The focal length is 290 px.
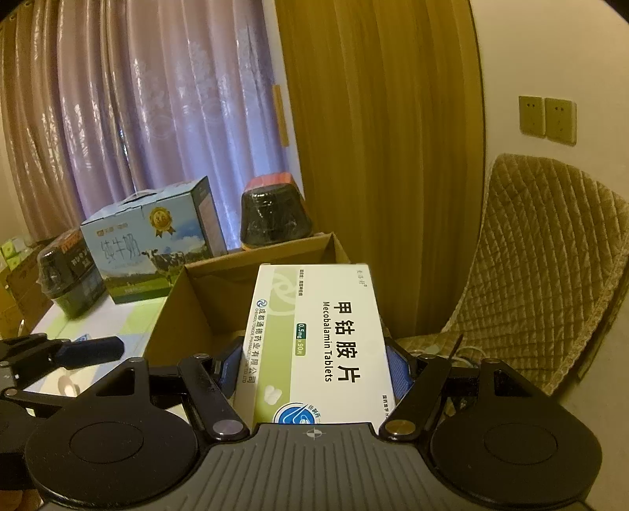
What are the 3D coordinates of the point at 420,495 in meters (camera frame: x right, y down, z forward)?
(0.019, 0.039, 0.038)

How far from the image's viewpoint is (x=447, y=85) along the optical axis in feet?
1.867

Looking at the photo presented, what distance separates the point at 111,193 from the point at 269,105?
38.87 inches

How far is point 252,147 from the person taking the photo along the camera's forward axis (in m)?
1.321

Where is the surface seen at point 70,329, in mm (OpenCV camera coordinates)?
(-560, 134, 501)

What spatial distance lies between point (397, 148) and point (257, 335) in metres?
0.645

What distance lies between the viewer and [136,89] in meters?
1.088

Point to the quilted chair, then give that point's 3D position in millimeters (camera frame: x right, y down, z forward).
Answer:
(542,267), at (466, -9, 466)

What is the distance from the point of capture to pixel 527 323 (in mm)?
515

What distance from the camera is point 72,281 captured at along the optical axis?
1.642 ft

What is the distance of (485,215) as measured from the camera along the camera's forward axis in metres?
0.641

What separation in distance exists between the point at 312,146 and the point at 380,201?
21.6cm

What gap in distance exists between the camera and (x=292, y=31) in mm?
481

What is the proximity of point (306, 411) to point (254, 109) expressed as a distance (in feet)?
4.666

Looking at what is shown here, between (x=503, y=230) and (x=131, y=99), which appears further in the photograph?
(x=131, y=99)

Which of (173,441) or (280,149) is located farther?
(280,149)

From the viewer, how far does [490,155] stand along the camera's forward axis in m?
0.648

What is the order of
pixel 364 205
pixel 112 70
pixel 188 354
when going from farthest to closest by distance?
pixel 112 70, pixel 364 205, pixel 188 354
